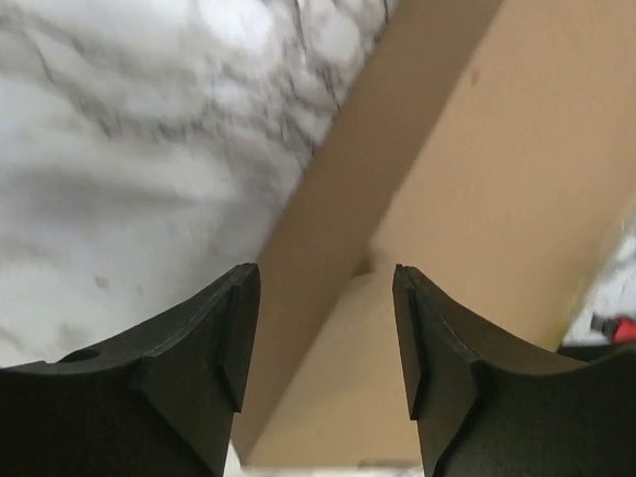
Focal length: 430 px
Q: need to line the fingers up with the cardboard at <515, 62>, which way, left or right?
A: Right.
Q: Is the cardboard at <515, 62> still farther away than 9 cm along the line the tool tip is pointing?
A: No.
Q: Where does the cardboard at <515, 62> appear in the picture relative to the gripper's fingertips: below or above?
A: Above.
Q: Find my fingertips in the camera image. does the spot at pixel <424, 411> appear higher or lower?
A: Lower.
